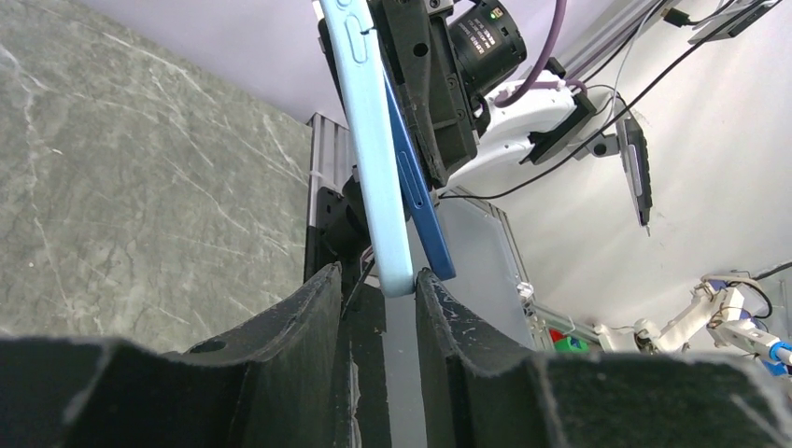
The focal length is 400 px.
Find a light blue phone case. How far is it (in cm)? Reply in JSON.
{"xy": [361, 116], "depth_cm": 11.5}
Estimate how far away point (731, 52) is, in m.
0.938
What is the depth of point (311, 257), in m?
0.535
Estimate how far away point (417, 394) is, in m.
0.519
